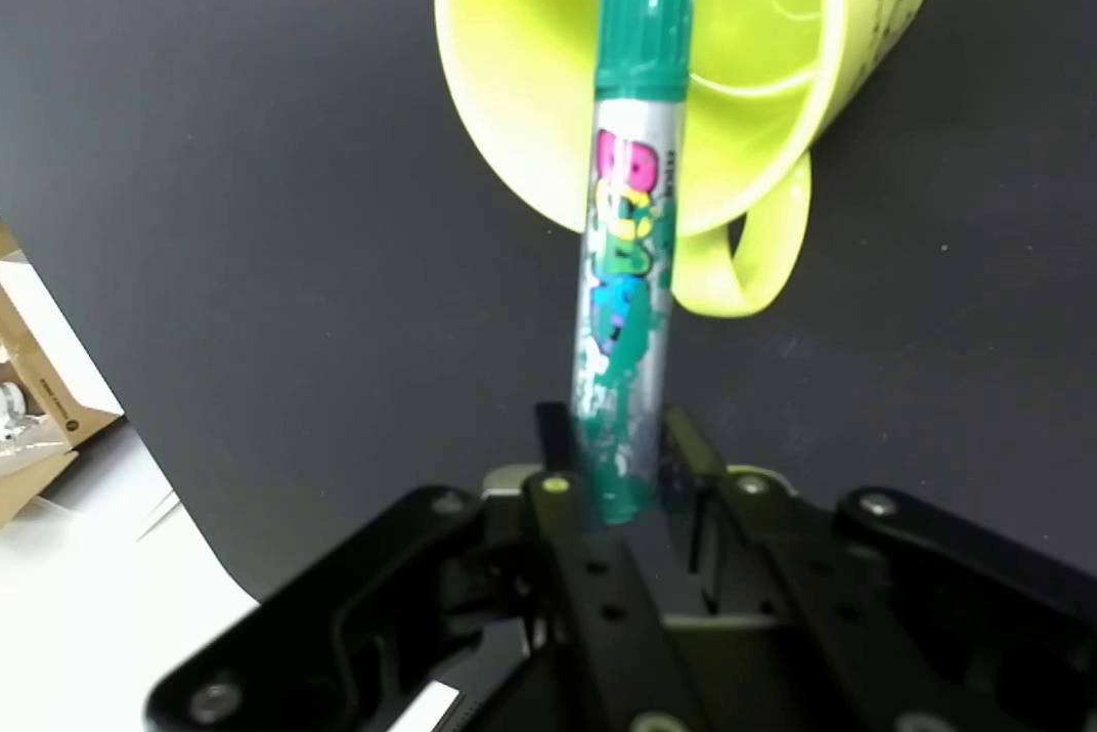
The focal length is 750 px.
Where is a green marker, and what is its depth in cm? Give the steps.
Position in the image: (642, 75)
Edges: (582, 254), (672, 260)
Size in pixels = √((672 - 582)² + (260 - 254)²) = 90 px
True size ≈ 1.8 cm
Distance = focal length × true size / size in pixels = 750 × 1.8 / 90 = 15.0 cm
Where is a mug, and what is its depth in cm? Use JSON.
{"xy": [787, 49], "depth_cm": 21.4}
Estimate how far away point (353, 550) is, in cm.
10.9
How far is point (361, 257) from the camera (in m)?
0.388
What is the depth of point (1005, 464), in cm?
24.9
